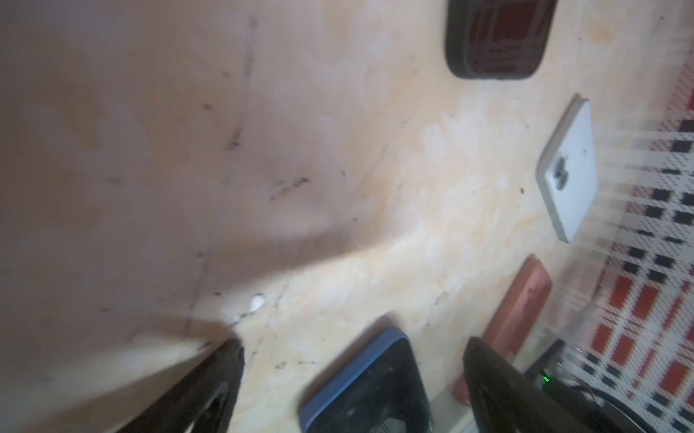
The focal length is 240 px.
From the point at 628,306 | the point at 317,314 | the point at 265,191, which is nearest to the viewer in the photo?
the point at 265,191

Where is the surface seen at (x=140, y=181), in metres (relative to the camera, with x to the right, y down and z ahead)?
(-0.058, -0.008, 0.067)

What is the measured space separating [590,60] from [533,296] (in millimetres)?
204

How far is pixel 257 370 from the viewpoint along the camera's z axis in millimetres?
106

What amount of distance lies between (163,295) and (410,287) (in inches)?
4.73

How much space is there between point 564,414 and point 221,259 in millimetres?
106

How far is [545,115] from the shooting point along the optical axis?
0.179m

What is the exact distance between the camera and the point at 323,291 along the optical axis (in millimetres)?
113

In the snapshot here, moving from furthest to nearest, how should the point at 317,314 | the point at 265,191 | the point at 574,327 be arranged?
the point at 574,327 > the point at 317,314 > the point at 265,191

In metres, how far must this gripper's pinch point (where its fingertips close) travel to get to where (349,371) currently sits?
0.050

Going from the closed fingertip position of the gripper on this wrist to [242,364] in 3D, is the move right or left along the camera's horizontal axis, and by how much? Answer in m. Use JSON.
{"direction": "left", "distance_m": 0.043}

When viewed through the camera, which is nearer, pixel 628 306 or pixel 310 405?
pixel 310 405

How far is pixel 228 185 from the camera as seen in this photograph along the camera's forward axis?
0.259ft

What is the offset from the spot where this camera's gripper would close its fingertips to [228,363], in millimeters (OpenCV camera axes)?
(-43, -2, -8)

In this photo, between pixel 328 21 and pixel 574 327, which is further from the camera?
pixel 574 327

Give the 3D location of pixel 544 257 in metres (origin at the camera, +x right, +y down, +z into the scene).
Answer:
(0.208, 0.044, 0.264)

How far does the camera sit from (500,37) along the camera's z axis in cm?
11.7

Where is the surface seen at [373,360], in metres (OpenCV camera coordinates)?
(0.012, 0.077, 0.137)

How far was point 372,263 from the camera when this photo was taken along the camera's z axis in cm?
12.5

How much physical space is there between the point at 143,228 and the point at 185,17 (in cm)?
5.5

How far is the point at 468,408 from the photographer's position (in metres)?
0.266

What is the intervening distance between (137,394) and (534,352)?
44.2 centimetres

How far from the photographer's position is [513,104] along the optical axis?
0.500 feet

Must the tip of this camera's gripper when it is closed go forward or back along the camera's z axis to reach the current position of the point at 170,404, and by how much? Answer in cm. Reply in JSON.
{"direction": "back", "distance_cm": 3.2}

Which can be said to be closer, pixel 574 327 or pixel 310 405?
pixel 310 405

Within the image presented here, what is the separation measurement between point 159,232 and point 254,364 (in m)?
0.065

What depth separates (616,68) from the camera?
22.5 centimetres
